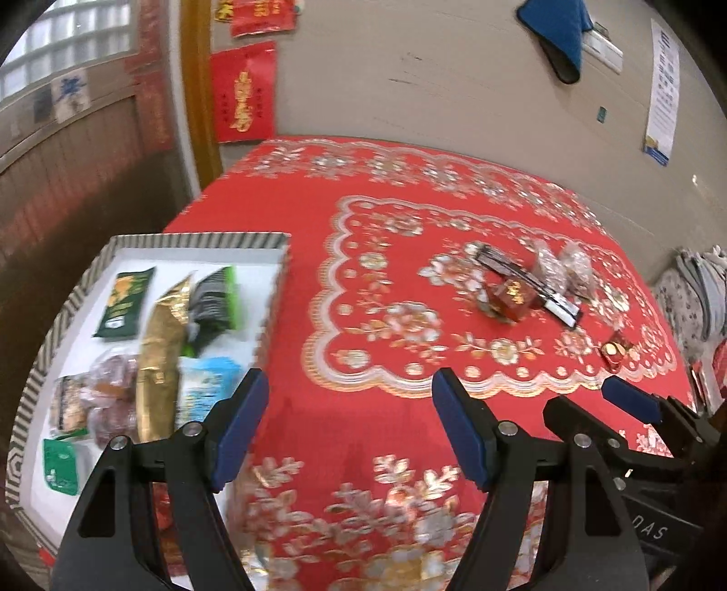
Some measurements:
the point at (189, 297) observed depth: 7.7 inches.
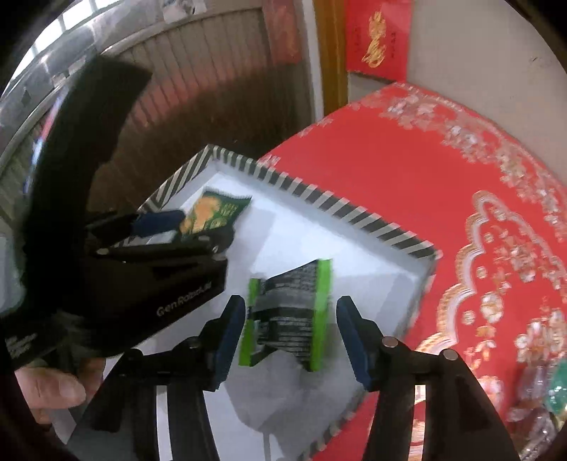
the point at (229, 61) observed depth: 11.5 inches.
